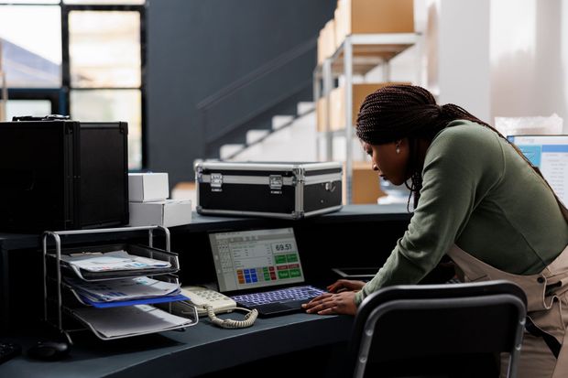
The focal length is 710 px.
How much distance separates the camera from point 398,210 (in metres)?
2.37

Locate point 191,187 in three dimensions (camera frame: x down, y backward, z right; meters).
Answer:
(-0.02, -7.44, -0.96)

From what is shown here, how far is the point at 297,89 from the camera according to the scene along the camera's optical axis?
8.42 m

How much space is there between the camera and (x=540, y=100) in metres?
2.92

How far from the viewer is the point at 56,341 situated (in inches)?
60.3

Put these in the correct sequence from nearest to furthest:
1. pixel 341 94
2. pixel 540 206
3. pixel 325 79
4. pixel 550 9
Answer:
pixel 540 206
pixel 550 9
pixel 341 94
pixel 325 79

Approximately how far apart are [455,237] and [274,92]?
6.88m

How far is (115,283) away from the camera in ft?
5.47

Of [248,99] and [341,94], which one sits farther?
[248,99]

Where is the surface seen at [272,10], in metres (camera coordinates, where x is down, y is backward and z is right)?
(-2.12, -8.48, -0.14)

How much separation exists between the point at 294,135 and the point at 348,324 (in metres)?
6.16

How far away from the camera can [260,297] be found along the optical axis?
203 cm

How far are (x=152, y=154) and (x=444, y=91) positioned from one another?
5482mm

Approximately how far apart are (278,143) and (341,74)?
208 centimetres

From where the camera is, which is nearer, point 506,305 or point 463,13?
point 506,305

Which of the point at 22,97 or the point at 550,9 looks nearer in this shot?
the point at 550,9

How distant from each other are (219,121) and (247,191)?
620 centimetres

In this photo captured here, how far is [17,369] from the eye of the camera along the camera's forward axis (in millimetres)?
1432

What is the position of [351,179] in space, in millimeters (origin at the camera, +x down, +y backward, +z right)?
(-53, -4117, 388)

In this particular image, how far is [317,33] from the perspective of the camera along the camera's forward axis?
8.54m

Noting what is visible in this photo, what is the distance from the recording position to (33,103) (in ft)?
26.7

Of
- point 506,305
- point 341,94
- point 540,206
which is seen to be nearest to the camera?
point 506,305

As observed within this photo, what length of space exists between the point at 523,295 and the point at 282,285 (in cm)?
93
